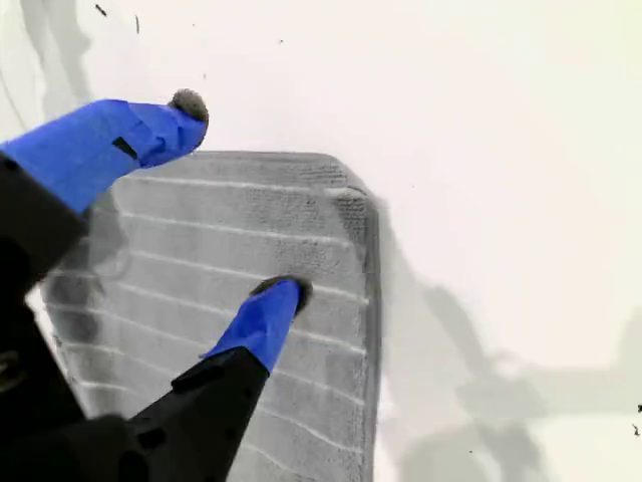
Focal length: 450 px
For this photo, is the spot at column 372, row 430 or the spot at column 546, row 455 closer to the camera?
spot at column 546, row 455
I'd like the distance from the camera to the spot at column 549, row 455. Use inches.
6.9
Tell me if the spot at column 437, row 289 is beyond 6 in from the camera. Return a boolean.
true
how far away is the spot at column 551, row 102 from the camera in this shot
Use inches.
6.7
Camera distance of the spot at column 574, row 465, in inches?
6.8
Work out how far the spot at column 524, row 324 is from the camera's viewpoint. Use inches.
7.1
